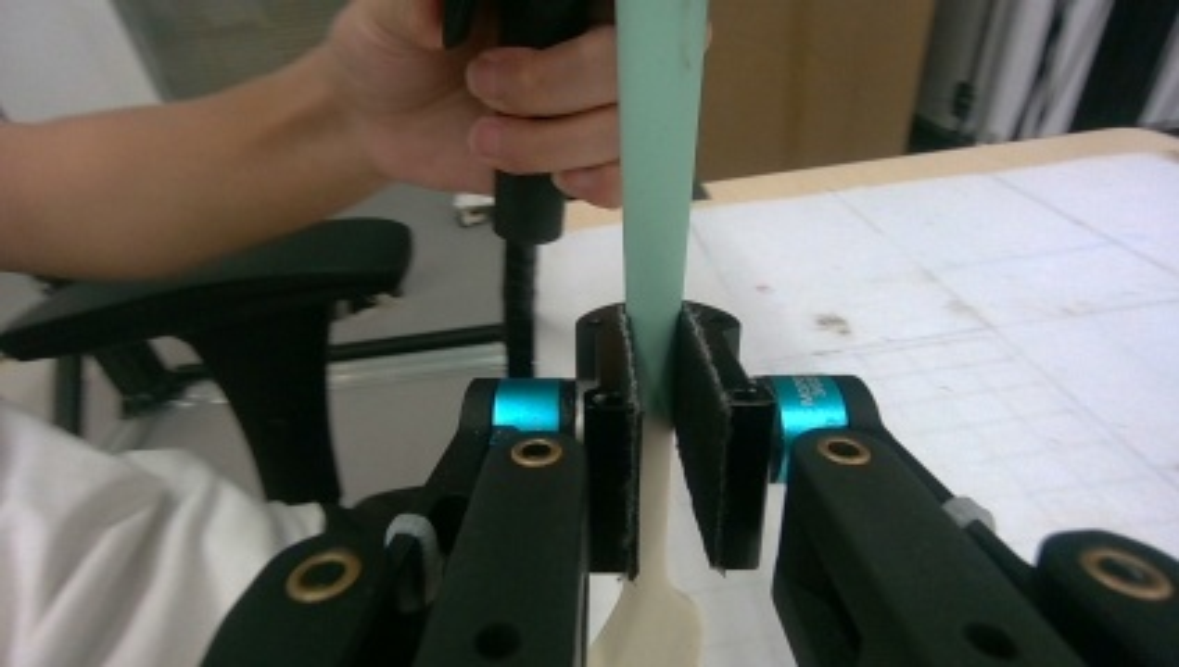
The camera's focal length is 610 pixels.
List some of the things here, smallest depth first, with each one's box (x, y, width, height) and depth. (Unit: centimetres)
- black office chair: [0, 220, 412, 283]; 38.8 cm
- brown cardboard box: [698, 0, 236, 181]; 174.9 cm

